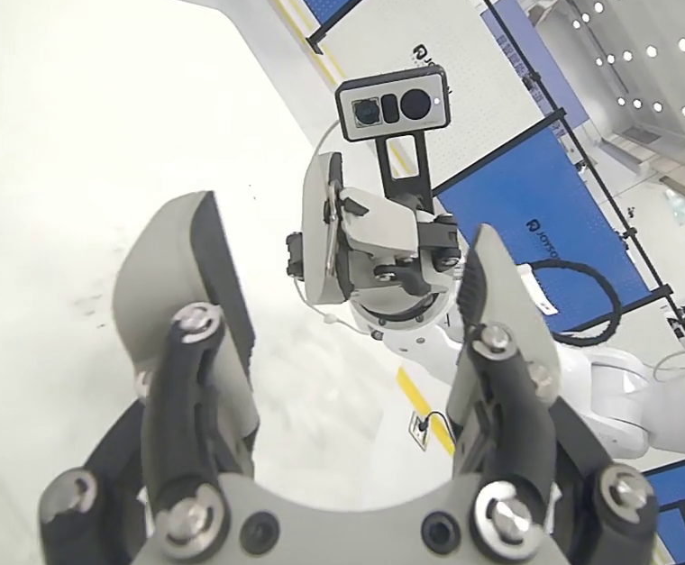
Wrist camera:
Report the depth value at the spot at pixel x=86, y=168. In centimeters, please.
33.7 centimeters

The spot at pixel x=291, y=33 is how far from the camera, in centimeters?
269.8 centimeters

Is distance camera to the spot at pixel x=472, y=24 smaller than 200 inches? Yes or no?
yes

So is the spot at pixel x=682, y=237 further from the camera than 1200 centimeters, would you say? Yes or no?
no

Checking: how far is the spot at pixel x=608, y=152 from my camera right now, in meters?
5.998 meters

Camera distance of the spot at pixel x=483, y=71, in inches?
104.2 inches

